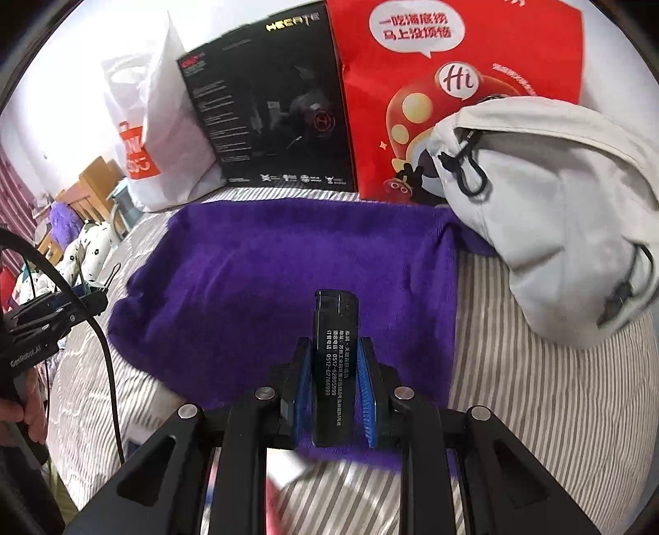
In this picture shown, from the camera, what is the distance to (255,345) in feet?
0.669

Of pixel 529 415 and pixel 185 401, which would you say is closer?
pixel 529 415

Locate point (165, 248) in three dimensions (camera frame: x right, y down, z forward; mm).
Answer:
(-214, -41, 269)

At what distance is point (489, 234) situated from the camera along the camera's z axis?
0.465 ft

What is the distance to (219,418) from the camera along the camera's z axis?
0.065m

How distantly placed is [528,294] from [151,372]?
344mm

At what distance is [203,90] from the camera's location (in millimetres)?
220

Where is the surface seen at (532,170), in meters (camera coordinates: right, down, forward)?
(0.125, -0.070, 0.113)

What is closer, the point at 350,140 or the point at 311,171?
the point at 350,140

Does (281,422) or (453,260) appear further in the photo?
(453,260)

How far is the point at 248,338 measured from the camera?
0.683ft

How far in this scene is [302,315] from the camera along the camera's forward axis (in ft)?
0.700

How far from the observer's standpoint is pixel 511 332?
0.176m

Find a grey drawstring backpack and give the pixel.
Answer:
(555, 214)

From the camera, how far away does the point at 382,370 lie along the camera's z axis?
0.091 m

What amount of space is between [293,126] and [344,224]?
0.131m

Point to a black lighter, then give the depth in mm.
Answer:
[335,362], 111 mm

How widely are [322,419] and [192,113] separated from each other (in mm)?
379

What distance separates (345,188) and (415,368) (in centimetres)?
22.7
